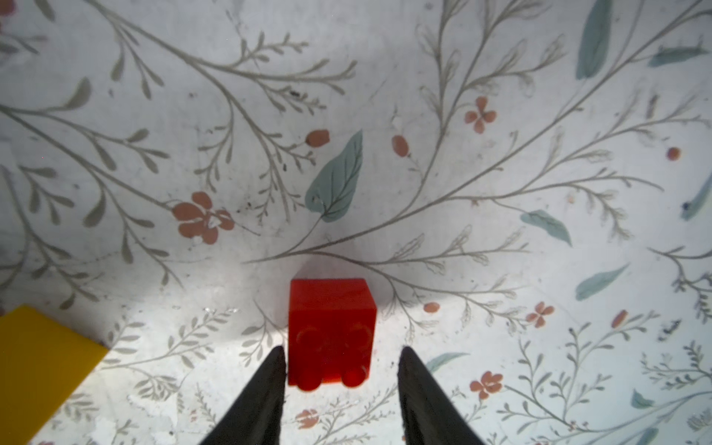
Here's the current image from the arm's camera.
You're looking through the wrist camera. How would you move to aim straight at the red lego brick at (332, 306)? Left 5 mm; up 23 mm.
If I'm looking through this camera, how far away is the red lego brick? Around 88 mm.
Please say if the yellow block is on the left or right of the tool. Left.
